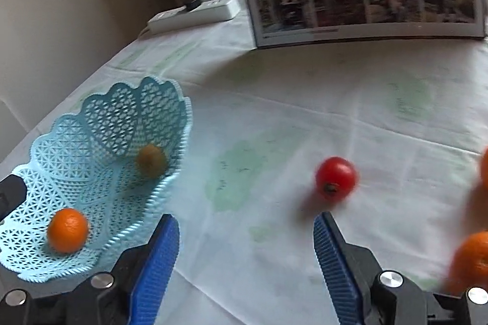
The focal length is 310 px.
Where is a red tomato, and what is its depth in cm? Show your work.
Pixel: (337, 177)
Edges: (321, 196), (349, 161)
Span in the image = √((349 − 321)² + (196 − 161)²) = 45 px
True span ≈ 2.8 cm
Depth = focal length × true span / span in the image = 310 × 2.8 / 45 = 19.3 cm
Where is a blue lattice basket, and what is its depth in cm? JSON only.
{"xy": [79, 166], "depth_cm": 29.9}
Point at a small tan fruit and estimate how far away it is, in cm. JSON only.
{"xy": [152, 161], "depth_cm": 25.6}
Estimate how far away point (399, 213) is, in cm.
17.4
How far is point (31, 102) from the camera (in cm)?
67.5
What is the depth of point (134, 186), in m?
0.26
